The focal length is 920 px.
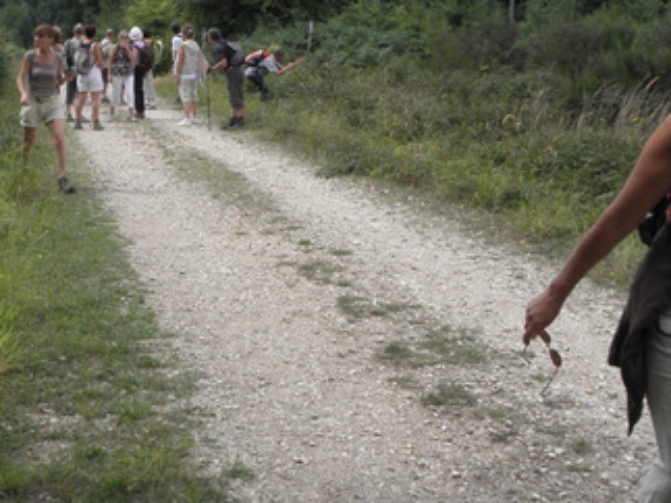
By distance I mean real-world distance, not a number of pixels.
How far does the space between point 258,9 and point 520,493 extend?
1125 inches

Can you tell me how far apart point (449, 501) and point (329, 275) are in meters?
3.51

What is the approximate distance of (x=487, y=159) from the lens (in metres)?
11.8

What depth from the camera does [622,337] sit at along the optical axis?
2.99 m

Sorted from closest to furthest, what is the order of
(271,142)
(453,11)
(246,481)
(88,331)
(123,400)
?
(246,481) < (123,400) < (88,331) < (271,142) < (453,11)

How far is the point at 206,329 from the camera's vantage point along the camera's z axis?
6.06 metres

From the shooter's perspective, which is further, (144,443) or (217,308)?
(217,308)

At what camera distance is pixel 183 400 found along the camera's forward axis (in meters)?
4.90

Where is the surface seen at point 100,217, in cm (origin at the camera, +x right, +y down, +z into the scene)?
(-238, -34, 916)

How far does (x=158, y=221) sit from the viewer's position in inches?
360

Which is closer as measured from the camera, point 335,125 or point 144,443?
point 144,443

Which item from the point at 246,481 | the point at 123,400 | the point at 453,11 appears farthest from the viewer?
the point at 453,11

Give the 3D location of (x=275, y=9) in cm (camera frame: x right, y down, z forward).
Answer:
(-203, -824, 3085)

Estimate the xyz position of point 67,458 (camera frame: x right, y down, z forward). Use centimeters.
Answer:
(-120, 93, 411)

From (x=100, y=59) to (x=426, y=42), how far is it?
822cm

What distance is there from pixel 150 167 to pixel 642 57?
8.67 metres

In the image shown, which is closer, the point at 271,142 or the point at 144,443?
the point at 144,443

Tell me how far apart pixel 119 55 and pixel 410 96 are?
6.79 meters

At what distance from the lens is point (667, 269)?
9.39 ft

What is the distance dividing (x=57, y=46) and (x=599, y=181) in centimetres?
638

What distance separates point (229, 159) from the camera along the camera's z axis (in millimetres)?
13249

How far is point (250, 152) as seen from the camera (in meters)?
14.0

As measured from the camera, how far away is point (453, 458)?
4456 millimetres
